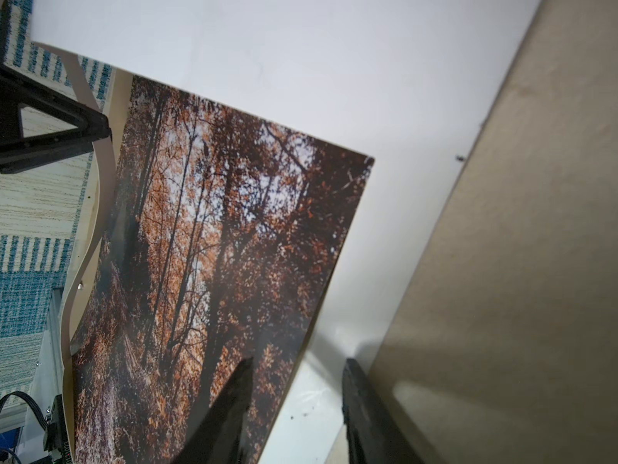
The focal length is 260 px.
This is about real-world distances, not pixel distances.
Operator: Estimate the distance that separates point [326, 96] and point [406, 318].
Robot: 8.1 centimetres
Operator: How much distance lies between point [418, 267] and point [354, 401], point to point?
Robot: 4.3 centimetres
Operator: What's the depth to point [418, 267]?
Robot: 8.6 centimetres
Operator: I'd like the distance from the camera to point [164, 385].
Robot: 18.7 centimetres
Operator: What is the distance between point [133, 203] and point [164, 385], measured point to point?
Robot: 15.8 centimetres
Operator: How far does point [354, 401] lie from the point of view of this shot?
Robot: 7.8 centimetres
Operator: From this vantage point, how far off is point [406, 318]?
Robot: 8.9 centimetres
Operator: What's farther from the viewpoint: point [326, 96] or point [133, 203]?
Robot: point [133, 203]
